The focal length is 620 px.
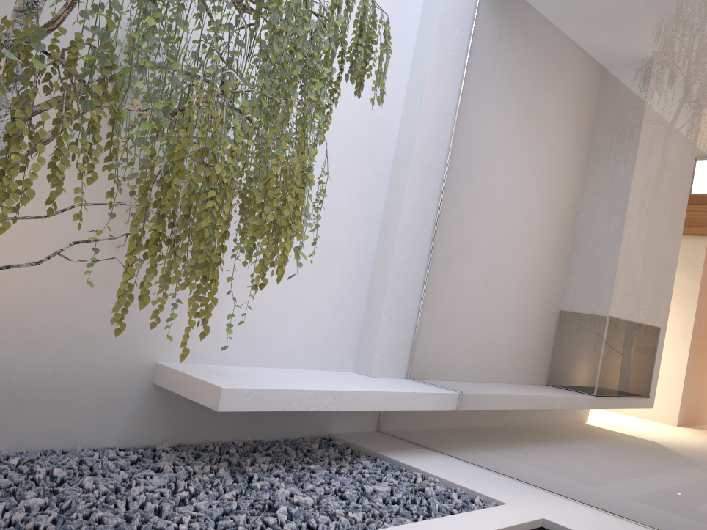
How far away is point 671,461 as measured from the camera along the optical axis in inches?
99.4

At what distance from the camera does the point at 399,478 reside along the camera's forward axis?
316 centimetres

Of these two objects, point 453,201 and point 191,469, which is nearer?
point 191,469

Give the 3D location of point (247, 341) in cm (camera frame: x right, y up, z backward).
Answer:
(-55, -42, -364)

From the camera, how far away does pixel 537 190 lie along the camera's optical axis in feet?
11.4

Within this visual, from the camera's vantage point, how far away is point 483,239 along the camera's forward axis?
12.3 ft

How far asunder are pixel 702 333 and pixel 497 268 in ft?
4.41

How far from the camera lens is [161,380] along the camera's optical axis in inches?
130

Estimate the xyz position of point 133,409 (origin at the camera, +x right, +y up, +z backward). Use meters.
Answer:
(-1.01, -0.70, -3.33)

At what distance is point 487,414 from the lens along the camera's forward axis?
346cm

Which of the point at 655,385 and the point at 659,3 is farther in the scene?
the point at 659,3

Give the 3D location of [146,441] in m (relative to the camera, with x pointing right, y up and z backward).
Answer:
(-0.96, -0.87, -3.37)

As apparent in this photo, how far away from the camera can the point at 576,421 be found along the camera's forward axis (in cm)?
297

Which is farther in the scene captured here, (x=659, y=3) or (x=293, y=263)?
(x=293, y=263)

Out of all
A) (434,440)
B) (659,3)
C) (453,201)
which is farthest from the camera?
(453,201)

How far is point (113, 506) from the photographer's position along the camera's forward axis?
2.49 metres

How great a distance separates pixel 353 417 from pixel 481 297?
115 centimetres

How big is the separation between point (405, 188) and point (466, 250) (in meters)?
0.55

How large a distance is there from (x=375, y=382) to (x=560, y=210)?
4.75 ft

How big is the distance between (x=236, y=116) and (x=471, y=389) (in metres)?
2.33

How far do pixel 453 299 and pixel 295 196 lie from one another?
6.81 feet

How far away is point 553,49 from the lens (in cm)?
359

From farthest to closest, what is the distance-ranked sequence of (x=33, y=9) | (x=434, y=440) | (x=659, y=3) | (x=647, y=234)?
(x=434, y=440) → (x=659, y=3) → (x=647, y=234) → (x=33, y=9)
